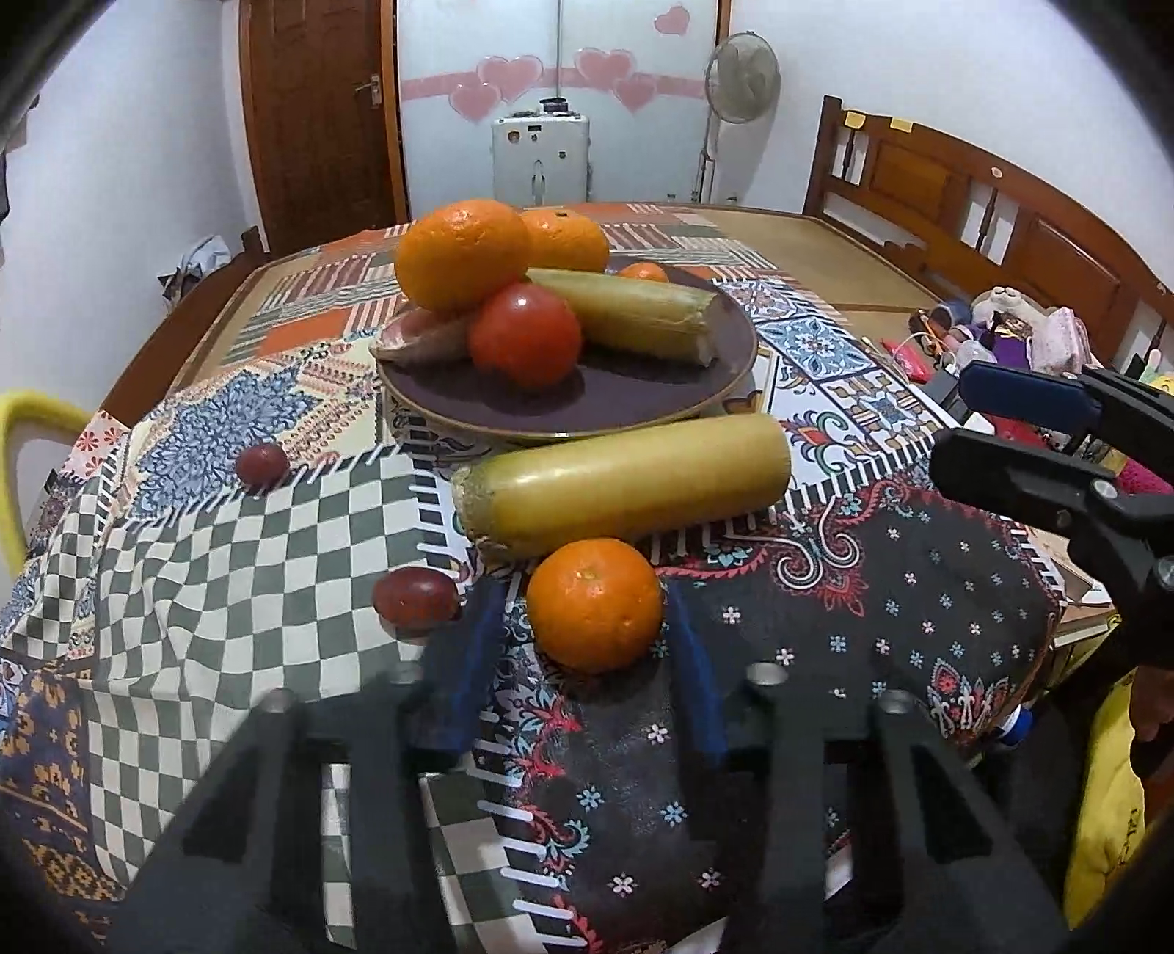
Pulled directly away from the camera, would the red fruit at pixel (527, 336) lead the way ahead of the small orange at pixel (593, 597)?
Yes.
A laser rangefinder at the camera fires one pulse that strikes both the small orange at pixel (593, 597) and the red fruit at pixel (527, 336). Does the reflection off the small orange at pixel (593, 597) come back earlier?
Yes.
